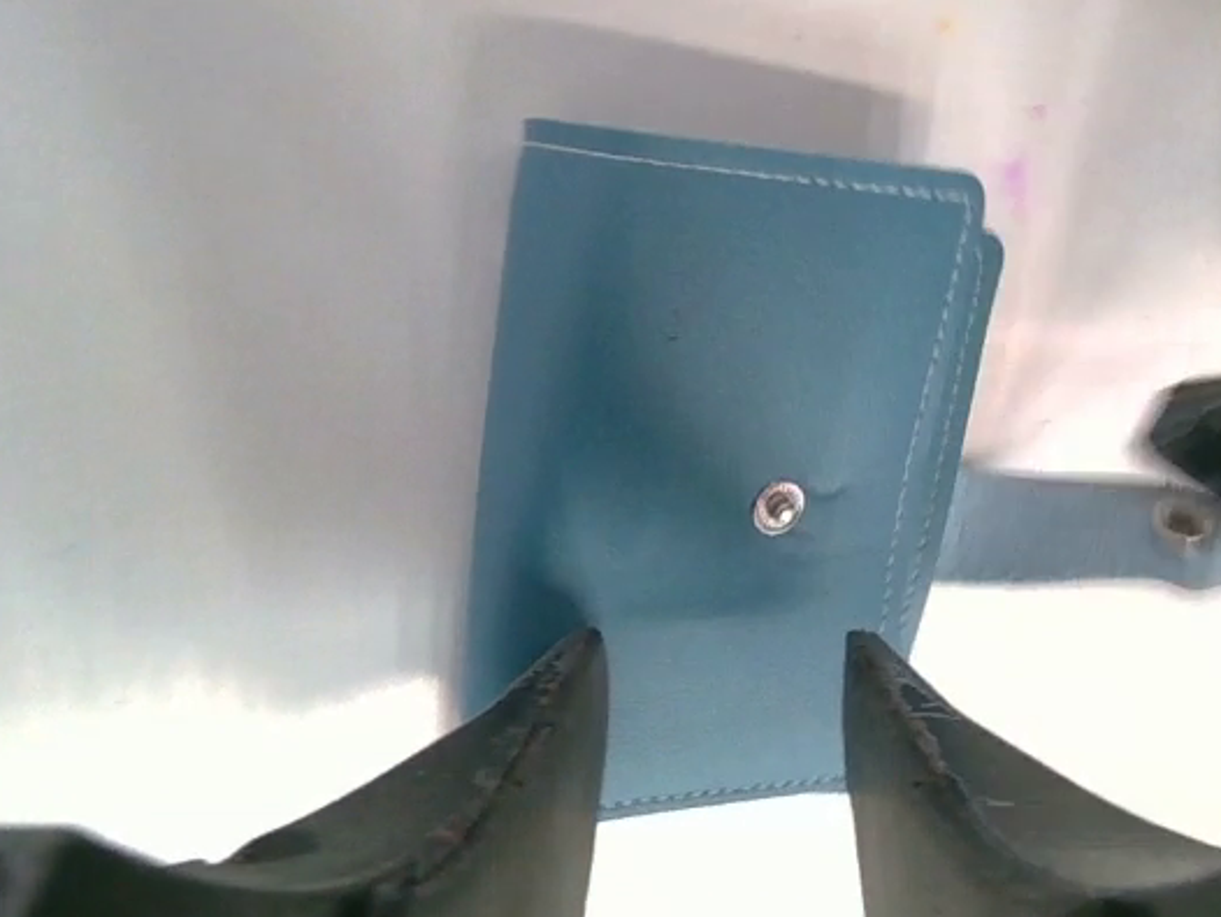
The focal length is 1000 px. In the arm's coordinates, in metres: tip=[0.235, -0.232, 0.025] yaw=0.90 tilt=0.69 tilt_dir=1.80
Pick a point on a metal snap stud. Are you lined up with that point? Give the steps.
Metal snap stud: pixel (776, 509)
Spot straight below the gripper: (707, 639)
Gap right in the image ≈ 0.011 m
Gap up in the image ≈ 0.020 m
Image right, in the arm's axes = (cos(yaw), sin(yaw)) = (cos(0.90), sin(0.90)) = (0.622, 0.783)
Image up, in the arm's axes = (-sin(yaw), cos(yaw)) = (-0.783, 0.622)
Move = gap right * image right + gap up * image up = 0.011 * (0.622, 0.783) + 0.020 * (-0.783, 0.622) = (-0.009, 0.021) m
New position = tip + move = (0.235, -0.232) + (-0.009, 0.021) = (0.226, -0.211) m
Length of the move = sqrt((-0.009)^2 + 0.021^2) = 0.023 m
Lined up (within 0.02 m)? 0.023 >= 0.02, so no
